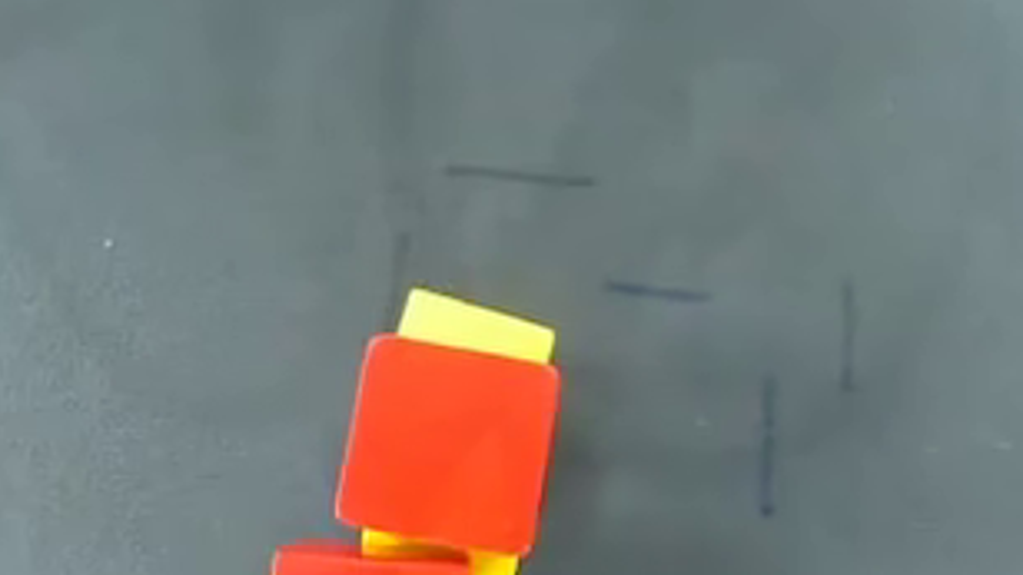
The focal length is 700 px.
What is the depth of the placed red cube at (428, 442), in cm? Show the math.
True size ≈ 2.9 cm
Endpoints: (353, 428), (546, 464)
Size in pixels = √((546 - 353)² + (464 - 428)²) = 196 px
Distance = focal length × true size / size in pixels = 700 × 2.9 / 196 = 10.4 cm
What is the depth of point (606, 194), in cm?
23.0
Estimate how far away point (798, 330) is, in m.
0.217
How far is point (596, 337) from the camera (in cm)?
22.3
